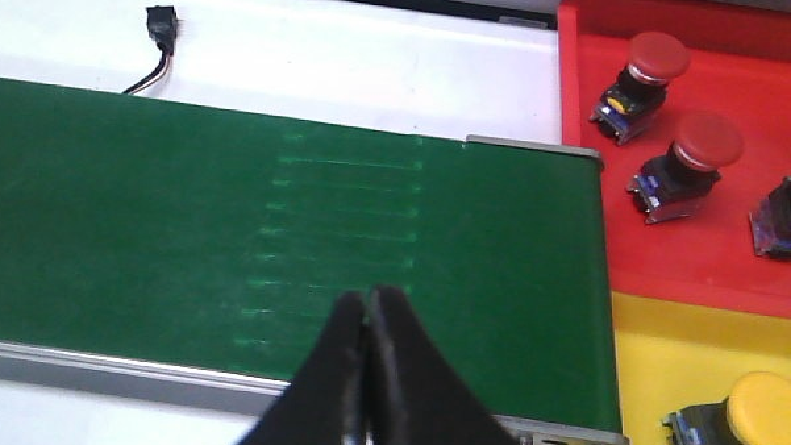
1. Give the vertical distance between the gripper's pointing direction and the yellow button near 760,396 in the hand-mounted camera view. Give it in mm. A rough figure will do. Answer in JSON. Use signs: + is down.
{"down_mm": 127}
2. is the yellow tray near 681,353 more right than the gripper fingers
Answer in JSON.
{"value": true}
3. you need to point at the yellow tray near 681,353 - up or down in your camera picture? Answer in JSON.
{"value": "down"}
